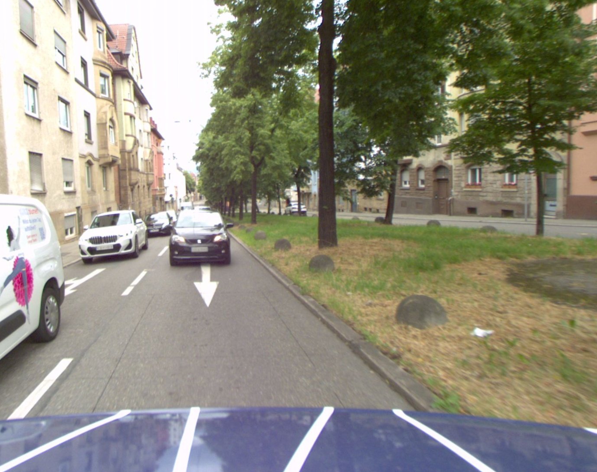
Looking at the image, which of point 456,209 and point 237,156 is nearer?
point 237,156

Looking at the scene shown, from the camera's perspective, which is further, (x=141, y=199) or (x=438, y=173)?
(x=141, y=199)

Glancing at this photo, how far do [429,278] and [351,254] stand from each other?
3.10 m

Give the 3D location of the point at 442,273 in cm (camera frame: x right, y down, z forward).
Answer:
(213, 57, 712)

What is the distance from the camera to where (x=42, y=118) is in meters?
14.8

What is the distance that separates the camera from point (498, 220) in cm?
2505

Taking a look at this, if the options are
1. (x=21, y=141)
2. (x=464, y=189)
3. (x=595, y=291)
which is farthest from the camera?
(x=464, y=189)

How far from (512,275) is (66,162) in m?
18.8

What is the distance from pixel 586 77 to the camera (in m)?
9.75

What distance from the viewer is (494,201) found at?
93.5 ft

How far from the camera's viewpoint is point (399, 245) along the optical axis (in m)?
11.1

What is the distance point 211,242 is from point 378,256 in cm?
401

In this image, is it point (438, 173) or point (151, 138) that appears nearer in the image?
point (438, 173)

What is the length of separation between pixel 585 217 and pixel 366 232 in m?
12.5

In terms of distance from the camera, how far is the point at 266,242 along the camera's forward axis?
1446cm

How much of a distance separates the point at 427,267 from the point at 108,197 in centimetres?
2445

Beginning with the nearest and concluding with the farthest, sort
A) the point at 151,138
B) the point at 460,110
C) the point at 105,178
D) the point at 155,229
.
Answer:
the point at 460,110 < the point at 155,229 < the point at 105,178 < the point at 151,138

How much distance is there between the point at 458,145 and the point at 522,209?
1701 centimetres

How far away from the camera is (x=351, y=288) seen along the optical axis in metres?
6.90

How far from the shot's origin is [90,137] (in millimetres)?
22329

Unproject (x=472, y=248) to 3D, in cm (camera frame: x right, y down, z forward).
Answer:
(341, 21, 954)

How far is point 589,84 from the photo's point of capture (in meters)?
10.4

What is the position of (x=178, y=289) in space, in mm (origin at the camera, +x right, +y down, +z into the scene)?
(-2456, 1099, 7706)
